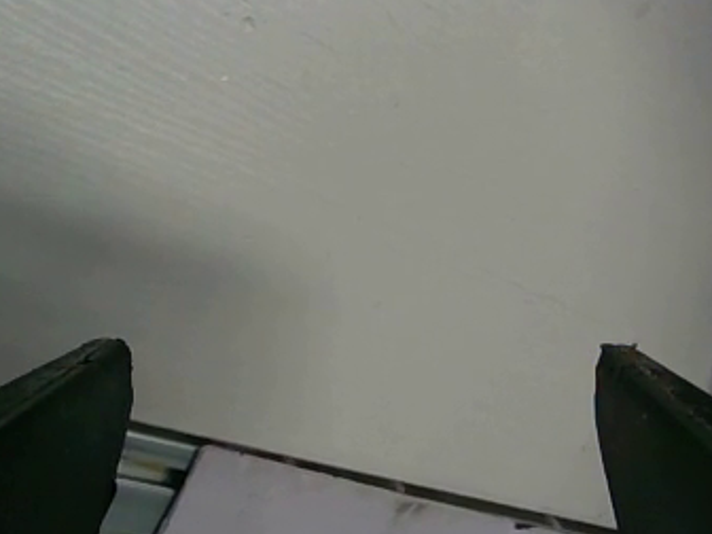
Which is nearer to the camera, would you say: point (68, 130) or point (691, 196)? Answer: Point (68, 130).
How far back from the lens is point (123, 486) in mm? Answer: 288 mm.
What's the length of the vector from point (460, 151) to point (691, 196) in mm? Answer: 114 mm.
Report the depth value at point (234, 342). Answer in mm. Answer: 283 mm.
